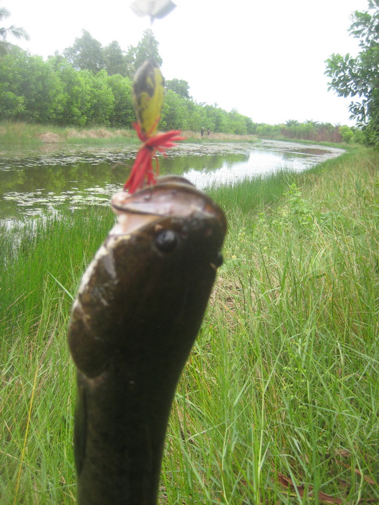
the yellow lure located at (148, 96) actual length (centimeters) = 4.5
width of the fish located at (139, 335) in scene (centimeters) = 7.3
the fish located at (139, 335) depth estimate (centimeters) = 27.2
